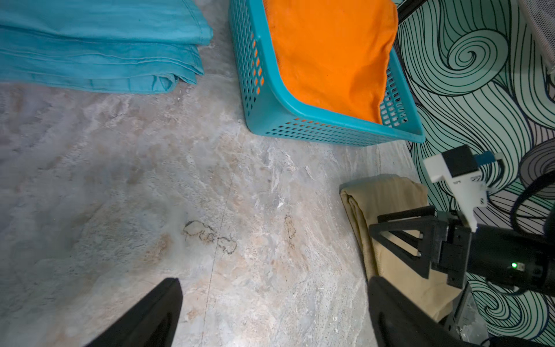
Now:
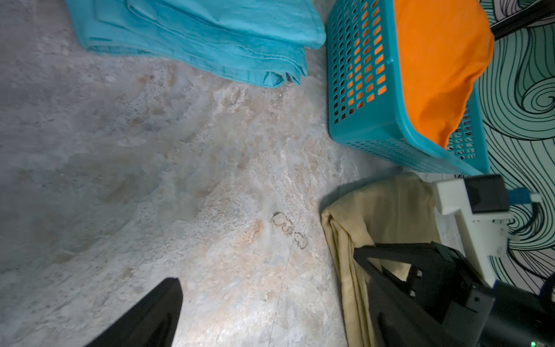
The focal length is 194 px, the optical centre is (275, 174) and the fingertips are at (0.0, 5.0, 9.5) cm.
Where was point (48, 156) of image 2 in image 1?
out of view
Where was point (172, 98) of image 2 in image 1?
[21, 124]
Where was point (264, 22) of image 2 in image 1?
[124, 26]
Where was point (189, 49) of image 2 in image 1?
[25, 65]
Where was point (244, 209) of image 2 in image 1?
[142, 227]
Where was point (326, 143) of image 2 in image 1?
[247, 138]
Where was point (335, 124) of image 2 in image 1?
[249, 117]
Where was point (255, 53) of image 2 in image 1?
[123, 59]
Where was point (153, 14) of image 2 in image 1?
out of view
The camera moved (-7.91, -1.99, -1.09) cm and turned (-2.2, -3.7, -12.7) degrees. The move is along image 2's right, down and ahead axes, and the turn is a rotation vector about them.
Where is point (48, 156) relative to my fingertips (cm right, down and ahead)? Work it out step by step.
Match in image 1: out of view, so can't triangulate
Estimated depth ≈ 11.9 cm
Right of the camera = (x − centre x) × depth / focal length = (48 − 275) × 11.9 / 194 = -13.9 cm
Down from the camera = (y − centre y) × depth / focal length = (156 − 174) × 11.9 / 194 = -1.1 cm
Offset = (right, down, depth) − fingertips = (-13.9, -1.1, 11.9) − (0.0, 5.0, 9.5) = (-13.9, -6.1, 2.4) cm
If I closed now, would that point be between the fingertips? no
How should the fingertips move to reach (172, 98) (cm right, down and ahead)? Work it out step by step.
Match in image 1: (21, 124)
Lens distortion: small
Corrected for the turn = (21, 124) rotated by (2.2, 3.7, 12.7) degrees = (65, 70)
Parallax in x = 65 − 172 = -107 px
Pixels from centre = 65 − 275 = -210 px
Depth = (focal length × move right − pixels from centre × move ahead) / parallax = (194 × (-7.91) − (-210) × (-1.09)) / (-107) = (-1534.54 − 228.9) / (-107) = -1763.44 / (-107) = 16.5 cm
Right of the camera ≈ -8.8 cm
Down from the camera ≈ -6.0 cm
Offset = (right, down, depth) − fingertips = (-8.8, -6.0, 16.5) − (0.0, 5.0, 9.5) = (-8.8, -11.0, 7.0) cm
If I closed now, would that point be between the fingertips? no
